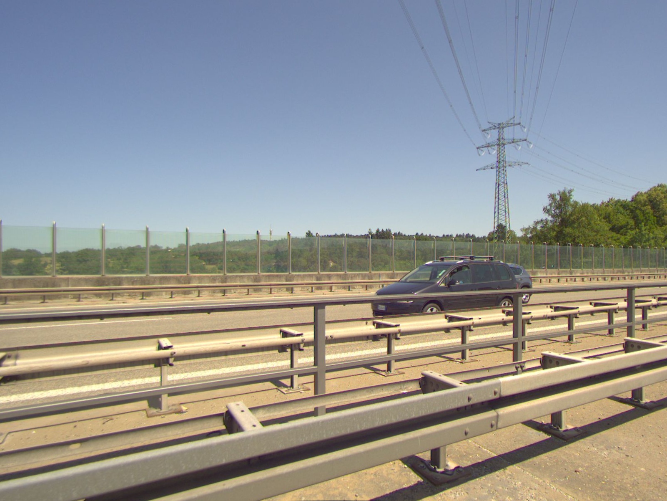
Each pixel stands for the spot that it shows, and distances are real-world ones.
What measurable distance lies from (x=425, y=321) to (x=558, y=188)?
8450 centimetres

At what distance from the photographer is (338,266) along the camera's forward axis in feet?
88.7

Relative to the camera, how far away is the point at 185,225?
22.5 meters

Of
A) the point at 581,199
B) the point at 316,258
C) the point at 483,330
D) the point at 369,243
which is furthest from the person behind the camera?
the point at 581,199

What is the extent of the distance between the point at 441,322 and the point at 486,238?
31.1 meters

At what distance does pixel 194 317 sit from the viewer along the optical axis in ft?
40.1

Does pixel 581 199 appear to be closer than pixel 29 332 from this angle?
No

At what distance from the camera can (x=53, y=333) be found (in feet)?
30.4

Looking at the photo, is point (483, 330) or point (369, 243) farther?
point (369, 243)

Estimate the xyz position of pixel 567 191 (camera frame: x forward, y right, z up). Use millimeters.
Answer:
(77509, 44746, 10878)

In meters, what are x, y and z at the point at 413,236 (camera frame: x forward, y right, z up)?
(30.55, 5.98, 1.04)

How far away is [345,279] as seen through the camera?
85.1ft

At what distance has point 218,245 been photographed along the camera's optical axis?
23.7 meters

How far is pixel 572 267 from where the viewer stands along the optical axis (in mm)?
40485

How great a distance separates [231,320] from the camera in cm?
1106

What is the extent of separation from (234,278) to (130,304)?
7887 millimetres

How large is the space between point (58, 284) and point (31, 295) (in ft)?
5.62

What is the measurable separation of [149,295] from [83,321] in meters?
9.50

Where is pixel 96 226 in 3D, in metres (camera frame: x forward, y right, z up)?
(20.50, -11.65, 1.12)

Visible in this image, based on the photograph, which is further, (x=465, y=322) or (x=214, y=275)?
(x=214, y=275)

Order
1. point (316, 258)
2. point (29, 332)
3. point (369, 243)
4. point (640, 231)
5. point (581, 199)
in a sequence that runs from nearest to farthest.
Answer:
point (29, 332) → point (316, 258) → point (369, 243) → point (640, 231) → point (581, 199)

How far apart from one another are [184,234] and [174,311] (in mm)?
9630

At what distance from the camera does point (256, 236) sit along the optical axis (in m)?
24.4
